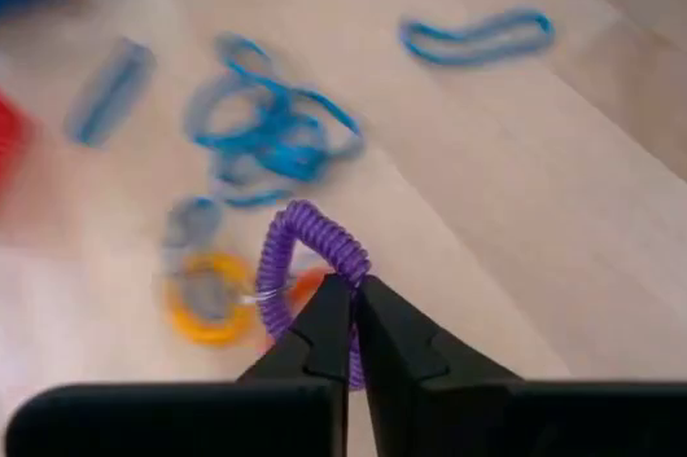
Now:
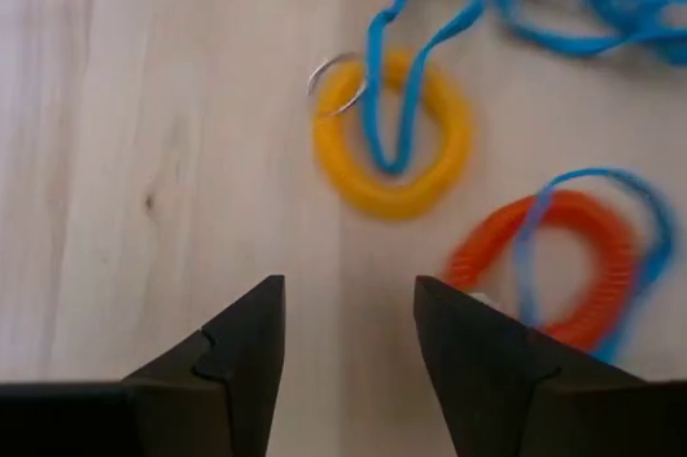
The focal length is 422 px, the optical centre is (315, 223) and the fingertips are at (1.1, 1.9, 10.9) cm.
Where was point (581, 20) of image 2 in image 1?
[266, 180]
